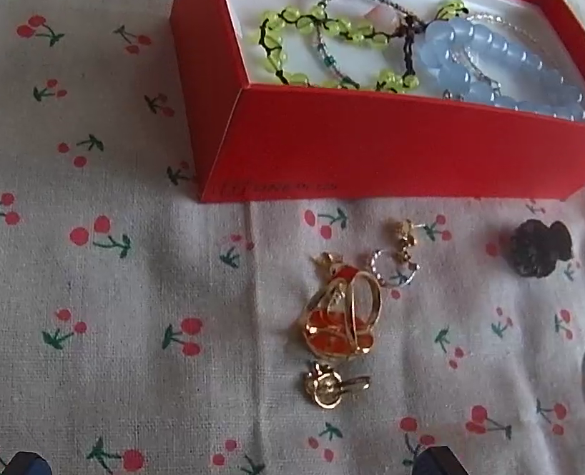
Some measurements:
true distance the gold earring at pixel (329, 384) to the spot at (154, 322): 0.057 meters.
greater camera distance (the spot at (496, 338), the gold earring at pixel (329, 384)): The spot at (496, 338).
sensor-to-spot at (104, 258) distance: 0.154 meters.
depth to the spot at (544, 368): 0.187 meters.
